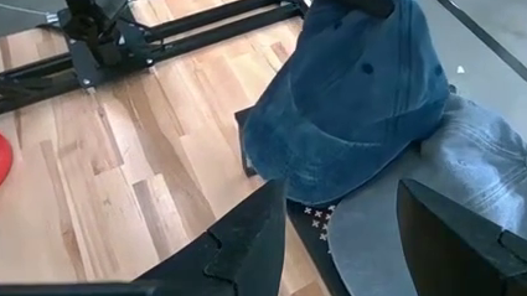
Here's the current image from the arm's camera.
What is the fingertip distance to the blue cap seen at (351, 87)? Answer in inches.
10.7 inches
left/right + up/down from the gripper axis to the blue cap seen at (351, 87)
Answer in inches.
right 1.1 inches / down 1.7 inches
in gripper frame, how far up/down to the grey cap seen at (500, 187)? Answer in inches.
down 4.5 inches
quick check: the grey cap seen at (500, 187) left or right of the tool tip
right
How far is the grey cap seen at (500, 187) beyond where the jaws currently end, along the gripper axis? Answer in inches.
8.0 inches
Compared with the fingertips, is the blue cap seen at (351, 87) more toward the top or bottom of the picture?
top
